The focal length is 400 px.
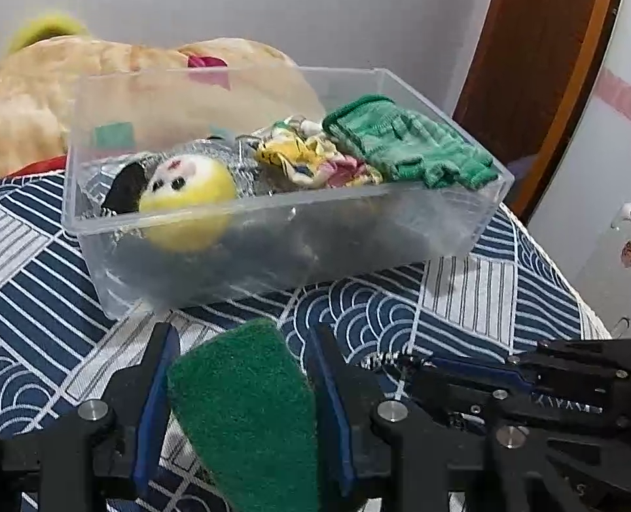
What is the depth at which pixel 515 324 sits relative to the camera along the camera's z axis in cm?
25.6

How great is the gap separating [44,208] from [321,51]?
1.724 metres

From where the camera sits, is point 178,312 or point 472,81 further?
point 472,81

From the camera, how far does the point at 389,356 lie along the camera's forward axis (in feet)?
0.707

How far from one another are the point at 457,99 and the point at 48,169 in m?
2.420

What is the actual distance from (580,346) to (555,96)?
2017 millimetres

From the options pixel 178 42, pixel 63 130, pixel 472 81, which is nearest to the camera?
pixel 63 130

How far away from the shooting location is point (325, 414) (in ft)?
0.287

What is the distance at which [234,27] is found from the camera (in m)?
1.407

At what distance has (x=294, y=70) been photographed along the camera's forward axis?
30.0 centimetres

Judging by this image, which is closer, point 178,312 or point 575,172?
point 178,312

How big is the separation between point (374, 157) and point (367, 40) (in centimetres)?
185.2

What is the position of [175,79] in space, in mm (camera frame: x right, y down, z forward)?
(-99, -130, 261)

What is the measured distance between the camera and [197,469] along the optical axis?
153 millimetres

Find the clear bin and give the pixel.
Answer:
(434, 230)

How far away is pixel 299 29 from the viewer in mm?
1553

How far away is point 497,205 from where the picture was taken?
0.255 m

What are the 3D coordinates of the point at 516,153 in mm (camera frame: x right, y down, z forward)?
(1119, -531, 1957)
